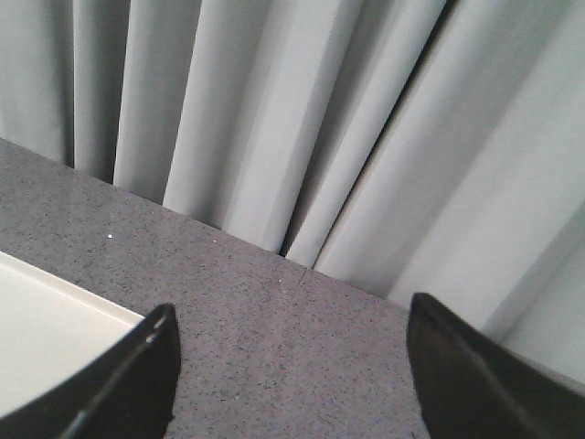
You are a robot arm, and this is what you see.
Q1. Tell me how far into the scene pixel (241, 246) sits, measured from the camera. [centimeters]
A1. 63.3

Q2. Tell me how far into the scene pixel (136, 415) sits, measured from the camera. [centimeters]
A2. 8.6

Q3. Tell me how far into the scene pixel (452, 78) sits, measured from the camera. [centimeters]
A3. 48.2

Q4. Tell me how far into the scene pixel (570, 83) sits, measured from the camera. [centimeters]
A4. 47.5

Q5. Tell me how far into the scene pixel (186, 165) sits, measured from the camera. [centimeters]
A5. 62.2

